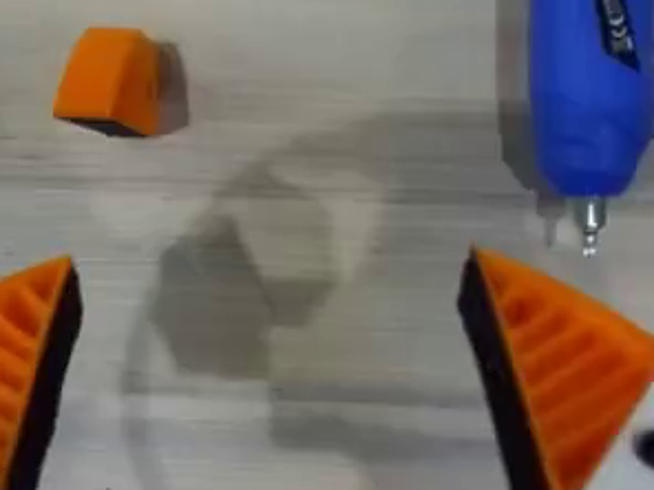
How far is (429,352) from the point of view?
358mm

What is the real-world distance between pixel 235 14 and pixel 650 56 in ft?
0.545

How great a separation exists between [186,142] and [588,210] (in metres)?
0.169

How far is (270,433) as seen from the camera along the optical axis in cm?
35.7

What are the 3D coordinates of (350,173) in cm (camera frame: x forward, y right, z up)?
(35.1, 1.0, 3.1)

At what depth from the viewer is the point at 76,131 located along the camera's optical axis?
34.5 cm

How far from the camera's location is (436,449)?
361 millimetres

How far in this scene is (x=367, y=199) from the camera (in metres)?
0.352

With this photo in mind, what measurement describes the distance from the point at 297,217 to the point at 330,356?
0.063 m

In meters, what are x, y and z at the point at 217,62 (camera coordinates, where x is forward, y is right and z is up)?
(0.346, -0.047, 0.079)

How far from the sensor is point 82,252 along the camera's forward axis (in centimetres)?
34.8

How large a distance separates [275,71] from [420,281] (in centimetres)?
11.1

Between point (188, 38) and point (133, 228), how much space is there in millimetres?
86

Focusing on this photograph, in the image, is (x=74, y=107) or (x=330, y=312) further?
(x=330, y=312)

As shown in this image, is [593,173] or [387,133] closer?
[593,173]

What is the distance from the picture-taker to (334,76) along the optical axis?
349mm

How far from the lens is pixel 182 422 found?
355 millimetres

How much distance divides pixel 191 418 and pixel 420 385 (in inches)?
4.02

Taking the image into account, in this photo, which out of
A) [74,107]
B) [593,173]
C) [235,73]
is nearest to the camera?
[74,107]

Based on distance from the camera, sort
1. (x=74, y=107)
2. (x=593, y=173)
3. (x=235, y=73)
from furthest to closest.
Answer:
(x=235, y=73), (x=593, y=173), (x=74, y=107)

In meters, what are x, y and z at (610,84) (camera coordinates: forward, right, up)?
(0.310, 0.105, 0.060)

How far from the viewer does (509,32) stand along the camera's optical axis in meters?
0.351
